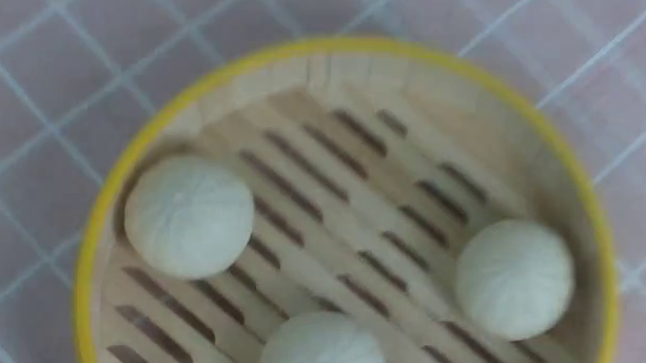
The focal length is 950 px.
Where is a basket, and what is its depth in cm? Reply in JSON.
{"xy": [389, 151], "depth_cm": 43.5}
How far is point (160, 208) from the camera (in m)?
0.38
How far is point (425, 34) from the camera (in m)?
0.48
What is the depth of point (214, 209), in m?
0.38
